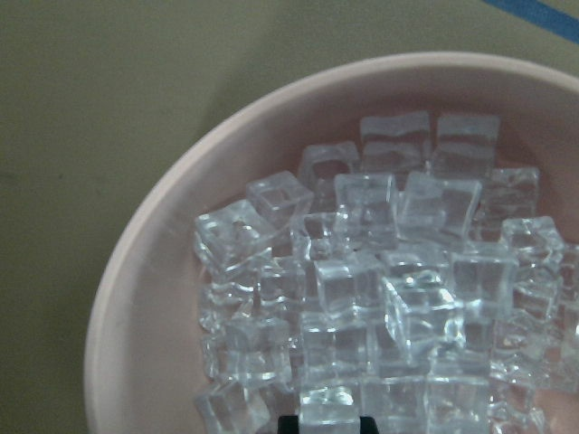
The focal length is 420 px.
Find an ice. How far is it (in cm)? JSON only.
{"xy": [437, 212], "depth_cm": 14.8}
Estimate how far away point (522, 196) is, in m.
0.161
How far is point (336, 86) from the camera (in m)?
0.113
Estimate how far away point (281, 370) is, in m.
0.171
